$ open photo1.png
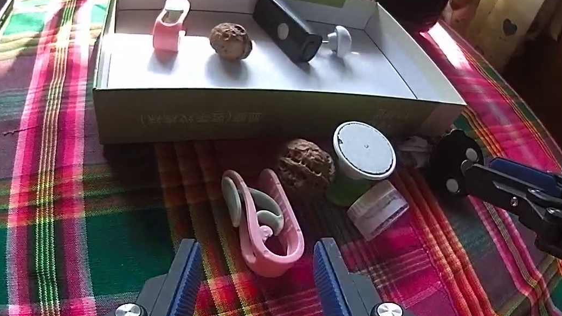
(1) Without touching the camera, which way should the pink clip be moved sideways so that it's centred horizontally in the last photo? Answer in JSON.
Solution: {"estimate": "right"}
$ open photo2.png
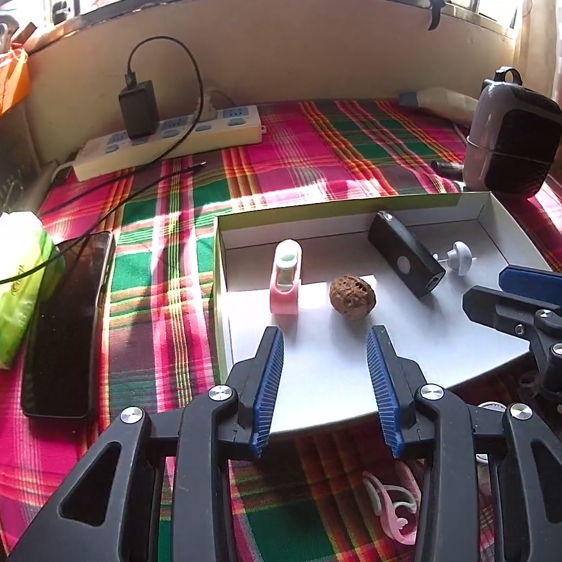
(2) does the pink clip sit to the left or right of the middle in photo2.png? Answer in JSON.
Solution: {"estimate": "right"}
